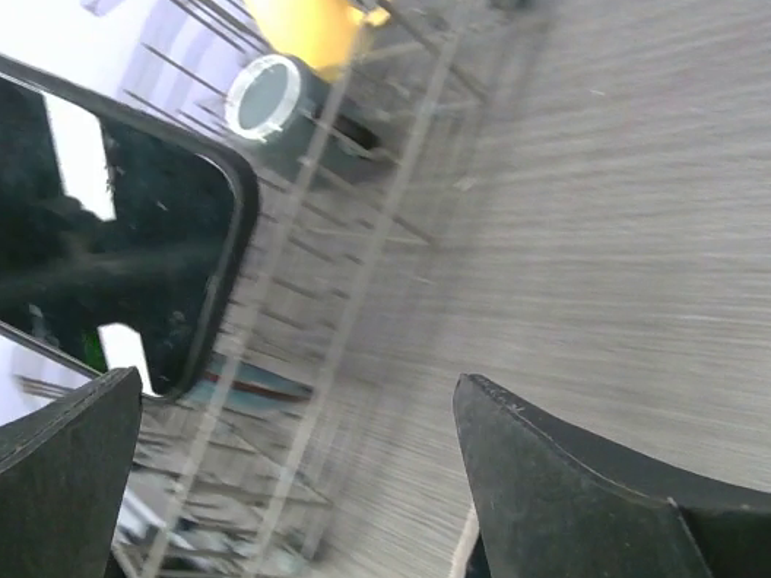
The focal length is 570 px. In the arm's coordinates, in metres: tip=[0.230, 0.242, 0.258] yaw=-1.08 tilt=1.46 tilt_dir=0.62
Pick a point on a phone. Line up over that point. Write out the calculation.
Phone: at (56, 209)
Where the gripper would land: (655, 520)
Error right in the image: about -0.025 m
Error up in the image: about 0.042 m
Image right, in the arm's axes = (cos(yaw), sin(yaw)) = (cos(-1.08), sin(-1.08)) = (0.471, -0.882)
Image up, in the arm's axes = (-sin(yaw), cos(yaw)) = (0.882, 0.471)
Move = error right * image right + error up * image up = -0.025 * (0.471, -0.882) + 0.042 * (0.882, 0.471) = (0.025, 0.042) m
New position = tip + move = (0.230, 0.242) + (0.025, 0.042) = (0.255, 0.284) m
Distance to move = sqrt(0.025^2 + 0.042^2) = 0.049 m
Lined up before moving (within 0.02 m)? 0.049 >= 0.02, so no
